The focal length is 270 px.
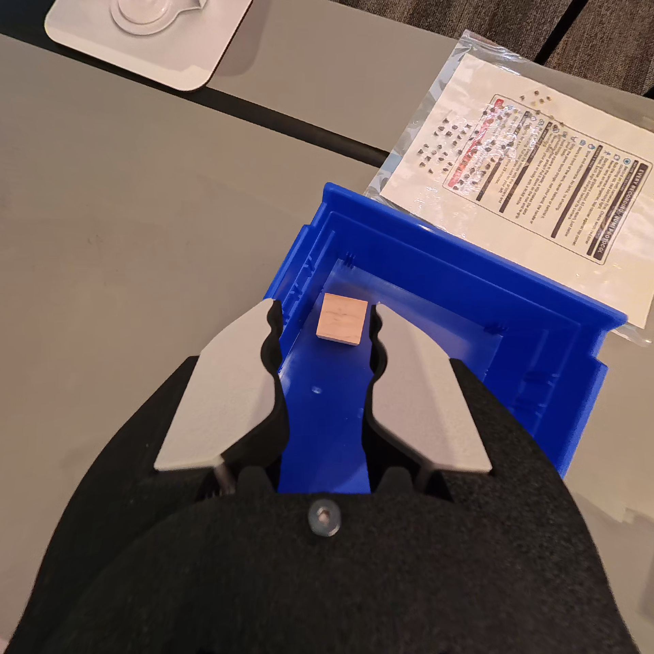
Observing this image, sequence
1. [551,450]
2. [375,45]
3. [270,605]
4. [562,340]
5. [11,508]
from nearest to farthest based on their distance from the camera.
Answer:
[270,605] → [551,450] → [562,340] → [11,508] → [375,45]

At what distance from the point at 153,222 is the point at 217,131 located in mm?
126

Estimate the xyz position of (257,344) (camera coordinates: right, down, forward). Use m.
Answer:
(-0.024, 0.006, 0.096)

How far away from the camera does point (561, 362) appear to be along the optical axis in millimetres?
196

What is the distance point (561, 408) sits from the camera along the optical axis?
0.589 feet

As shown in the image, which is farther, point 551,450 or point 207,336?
point 207,336

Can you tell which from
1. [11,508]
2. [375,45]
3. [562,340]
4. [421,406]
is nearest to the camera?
[421,406]

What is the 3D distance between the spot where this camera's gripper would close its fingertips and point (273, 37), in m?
0.384

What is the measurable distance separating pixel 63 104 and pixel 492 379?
1.852 feet

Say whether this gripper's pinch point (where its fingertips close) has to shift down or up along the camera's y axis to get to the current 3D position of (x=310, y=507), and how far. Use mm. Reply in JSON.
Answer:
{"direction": "down", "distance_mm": 43}

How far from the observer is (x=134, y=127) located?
12.50 inches

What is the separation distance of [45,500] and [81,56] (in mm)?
504

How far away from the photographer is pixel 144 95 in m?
0.322

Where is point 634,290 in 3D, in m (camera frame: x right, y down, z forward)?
(0.302, -0.036, 0.270)

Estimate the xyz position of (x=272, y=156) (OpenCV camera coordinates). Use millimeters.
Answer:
(-61, -190, 306)

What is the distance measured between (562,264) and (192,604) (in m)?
0.364

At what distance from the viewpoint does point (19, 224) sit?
30.9cm

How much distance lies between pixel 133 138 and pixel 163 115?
4.3 centimetres

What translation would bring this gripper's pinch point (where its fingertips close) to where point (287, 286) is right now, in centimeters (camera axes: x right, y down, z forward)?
(-2.8, -1.9, 5.5)

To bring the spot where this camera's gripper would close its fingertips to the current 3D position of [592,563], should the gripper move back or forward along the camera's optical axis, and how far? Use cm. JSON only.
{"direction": "back", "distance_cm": 9.6}

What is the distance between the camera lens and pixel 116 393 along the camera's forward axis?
283 millimetres

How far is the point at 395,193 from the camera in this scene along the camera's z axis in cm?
29.0

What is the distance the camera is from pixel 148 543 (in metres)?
0.045

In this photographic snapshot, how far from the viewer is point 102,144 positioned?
0.316 metres

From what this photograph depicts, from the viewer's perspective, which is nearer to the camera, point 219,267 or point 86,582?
point 86,582

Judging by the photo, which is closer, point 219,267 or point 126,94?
point 219,267

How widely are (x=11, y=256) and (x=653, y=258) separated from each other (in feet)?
2.224
